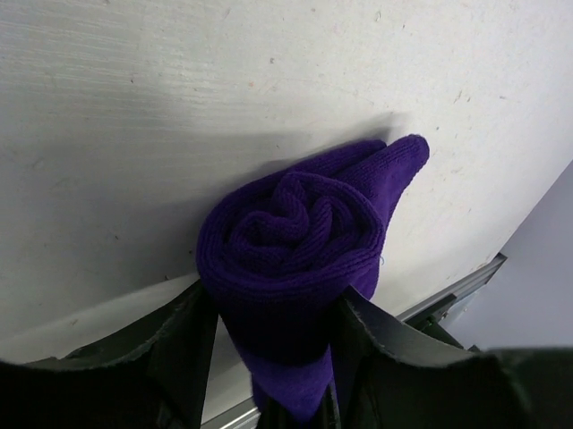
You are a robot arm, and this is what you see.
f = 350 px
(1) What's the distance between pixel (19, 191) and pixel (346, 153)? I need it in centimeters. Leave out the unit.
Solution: 11.9
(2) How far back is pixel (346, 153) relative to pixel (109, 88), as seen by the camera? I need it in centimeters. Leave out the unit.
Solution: 6.8
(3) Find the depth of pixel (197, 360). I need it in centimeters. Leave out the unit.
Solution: 10.4
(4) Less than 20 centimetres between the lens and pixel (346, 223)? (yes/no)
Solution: yes
